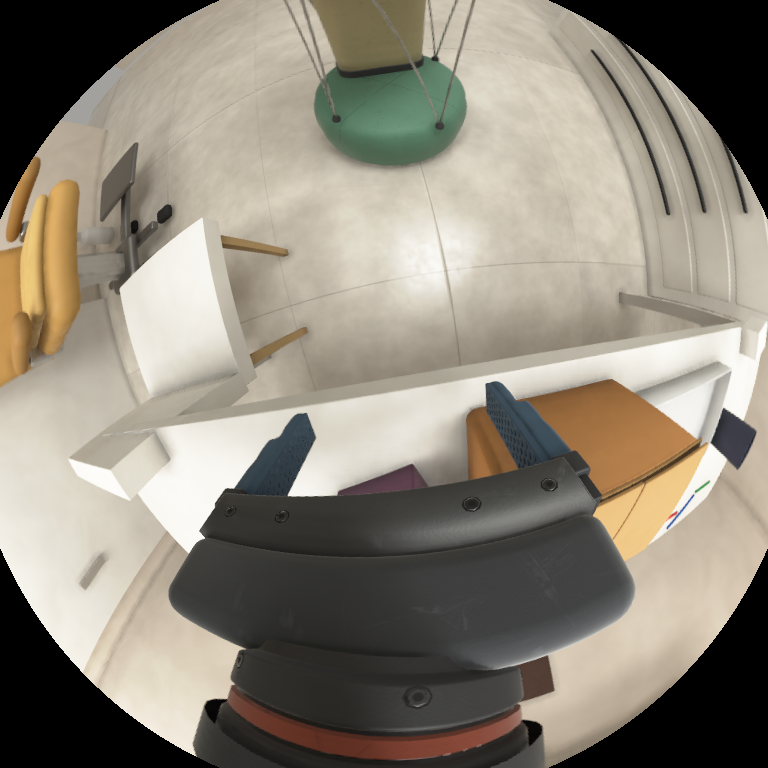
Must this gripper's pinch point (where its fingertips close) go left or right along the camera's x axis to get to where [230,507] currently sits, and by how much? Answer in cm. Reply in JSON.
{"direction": "left", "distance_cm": 5.7}

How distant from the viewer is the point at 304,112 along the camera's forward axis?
56.5 cm

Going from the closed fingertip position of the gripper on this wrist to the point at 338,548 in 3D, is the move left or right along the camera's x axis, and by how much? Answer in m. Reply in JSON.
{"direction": "left", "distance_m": 0.017}

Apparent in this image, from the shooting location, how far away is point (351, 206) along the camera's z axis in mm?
749

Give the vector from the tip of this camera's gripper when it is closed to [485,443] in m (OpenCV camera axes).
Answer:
(0.061, 0.022, 0.006)

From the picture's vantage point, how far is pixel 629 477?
8.4 centimetres

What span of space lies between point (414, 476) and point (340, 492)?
0.281ft

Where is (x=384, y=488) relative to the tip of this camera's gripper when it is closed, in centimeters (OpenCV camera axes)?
(-0.7, 7.8, 6.5)

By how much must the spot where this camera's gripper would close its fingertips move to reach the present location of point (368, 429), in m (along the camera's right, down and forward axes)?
(-0.021, 0.022, 0.067)

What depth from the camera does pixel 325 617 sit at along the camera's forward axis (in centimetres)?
3.1

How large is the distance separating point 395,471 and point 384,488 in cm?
2.1

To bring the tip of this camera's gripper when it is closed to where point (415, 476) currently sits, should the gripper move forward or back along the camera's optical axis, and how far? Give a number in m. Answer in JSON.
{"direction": "forward", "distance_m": 0.065}

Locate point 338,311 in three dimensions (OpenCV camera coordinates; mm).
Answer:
(-170, -271, 905)

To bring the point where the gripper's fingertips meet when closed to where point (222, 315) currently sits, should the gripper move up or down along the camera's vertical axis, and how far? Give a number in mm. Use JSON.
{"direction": "up", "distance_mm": 162}

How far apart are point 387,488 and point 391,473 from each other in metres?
0.019

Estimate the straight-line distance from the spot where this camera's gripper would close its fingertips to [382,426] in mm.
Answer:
68

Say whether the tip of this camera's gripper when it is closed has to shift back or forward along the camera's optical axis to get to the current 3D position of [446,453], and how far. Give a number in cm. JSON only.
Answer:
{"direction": "forward", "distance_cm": 7.2}

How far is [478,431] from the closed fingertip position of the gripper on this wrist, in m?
0.068

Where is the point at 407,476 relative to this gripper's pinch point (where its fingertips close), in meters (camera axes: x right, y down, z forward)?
(0.014, 0.065, 0.064)

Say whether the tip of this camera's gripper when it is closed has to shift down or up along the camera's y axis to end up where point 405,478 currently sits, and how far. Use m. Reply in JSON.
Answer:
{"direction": "down", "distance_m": 0.067}
